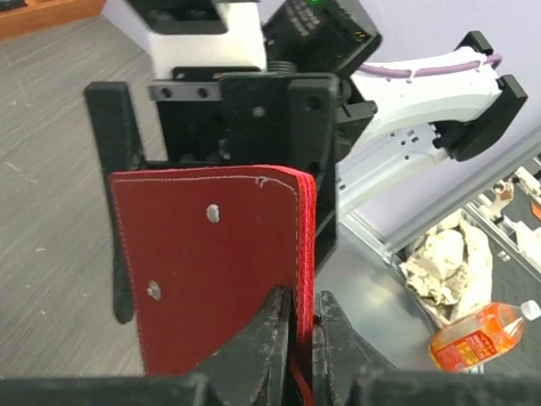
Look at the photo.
Is the spot at 395,233 less than 2 m out from the lens? Reply YES or NO.
YES
How much depth separates the spot at 55,248 from the spot at 499,298? Give it in meters.
roughly 0.624 m
If I drew a straight line from the spot at 499,298 to the spot at 395,233, how long would it be? Give it in meters.
roughly 0.427 m
What depth would a depth sensor at the camera report for the spot at 506,264? Give it in meters.
roughly 1.356 m
